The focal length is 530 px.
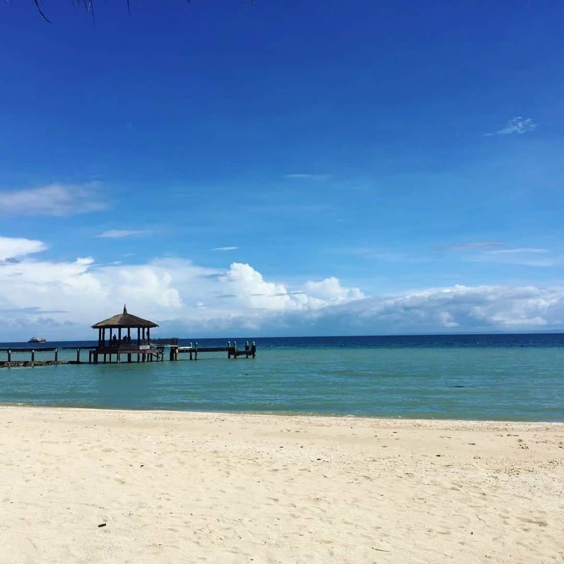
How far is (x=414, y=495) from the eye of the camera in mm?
8047

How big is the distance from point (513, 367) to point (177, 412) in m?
33.9

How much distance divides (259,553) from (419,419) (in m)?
13.4

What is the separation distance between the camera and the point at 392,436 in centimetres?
1377

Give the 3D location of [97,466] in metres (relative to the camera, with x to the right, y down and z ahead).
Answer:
(-3.32, 3.32, 9.49)

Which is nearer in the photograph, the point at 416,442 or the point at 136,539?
the point at 136,539

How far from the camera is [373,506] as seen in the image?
24.5 feet

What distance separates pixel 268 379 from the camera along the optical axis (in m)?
34.6

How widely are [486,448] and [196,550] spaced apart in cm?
872

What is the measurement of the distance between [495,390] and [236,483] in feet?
73.2

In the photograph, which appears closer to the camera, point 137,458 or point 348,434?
point 137,458

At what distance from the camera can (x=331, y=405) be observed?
2194 cm

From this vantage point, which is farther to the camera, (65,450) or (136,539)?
(65,450)

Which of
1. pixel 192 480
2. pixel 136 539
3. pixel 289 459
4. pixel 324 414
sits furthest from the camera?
pixel 324 414

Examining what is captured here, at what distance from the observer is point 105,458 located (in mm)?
10195

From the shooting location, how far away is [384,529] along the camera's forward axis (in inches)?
257

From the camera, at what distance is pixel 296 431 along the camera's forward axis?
14.6 metres

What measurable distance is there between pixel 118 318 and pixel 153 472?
42.5m

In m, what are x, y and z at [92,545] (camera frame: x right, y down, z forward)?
(-2.07, 2.87, 5.73)

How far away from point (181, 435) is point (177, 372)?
30654mm

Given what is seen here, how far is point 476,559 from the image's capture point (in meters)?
5.72

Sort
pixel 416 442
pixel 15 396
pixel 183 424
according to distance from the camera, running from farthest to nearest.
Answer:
pixel 15 396 > pixel 183 424 > pixel 416 442

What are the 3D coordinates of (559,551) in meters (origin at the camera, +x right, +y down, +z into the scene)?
(3.13, 3.04, 5.93)
